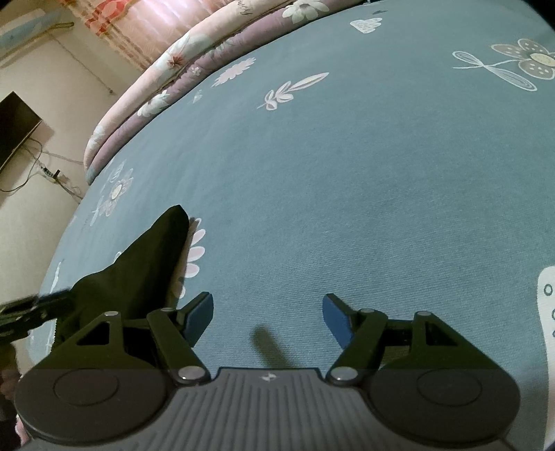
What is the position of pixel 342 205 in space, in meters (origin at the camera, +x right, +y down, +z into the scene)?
(0.057, -0.026, 0.198)

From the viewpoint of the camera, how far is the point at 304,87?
0.342 m

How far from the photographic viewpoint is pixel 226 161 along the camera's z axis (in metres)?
0.340

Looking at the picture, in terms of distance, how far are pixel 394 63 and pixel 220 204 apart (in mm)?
301

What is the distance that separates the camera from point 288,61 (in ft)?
1.494

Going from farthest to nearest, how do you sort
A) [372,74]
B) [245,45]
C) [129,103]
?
[129,103] > [245,45] > [372,74]

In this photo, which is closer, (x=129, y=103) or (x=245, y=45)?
(x=245, y=45)

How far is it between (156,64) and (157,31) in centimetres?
165.7

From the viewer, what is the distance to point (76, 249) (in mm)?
645

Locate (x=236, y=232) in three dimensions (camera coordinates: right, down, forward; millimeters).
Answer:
(-34, -5, 252)

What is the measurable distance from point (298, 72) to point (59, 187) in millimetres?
1997

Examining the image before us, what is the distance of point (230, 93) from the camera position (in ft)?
1.707

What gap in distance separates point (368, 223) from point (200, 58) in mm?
954

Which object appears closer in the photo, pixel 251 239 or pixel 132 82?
pixel 251 239

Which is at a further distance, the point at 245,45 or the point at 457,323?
the point at 245,45

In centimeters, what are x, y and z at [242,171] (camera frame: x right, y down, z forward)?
(-3.4, -8.1, 30.4)

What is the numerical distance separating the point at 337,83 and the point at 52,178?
2.106 m

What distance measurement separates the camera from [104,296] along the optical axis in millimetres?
232

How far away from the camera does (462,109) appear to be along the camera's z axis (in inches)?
6.73

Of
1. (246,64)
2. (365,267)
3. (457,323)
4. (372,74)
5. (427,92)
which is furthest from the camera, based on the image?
(246,64)

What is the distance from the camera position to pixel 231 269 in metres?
0.229

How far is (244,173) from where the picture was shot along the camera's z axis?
0.298 m

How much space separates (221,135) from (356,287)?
1.135 ft
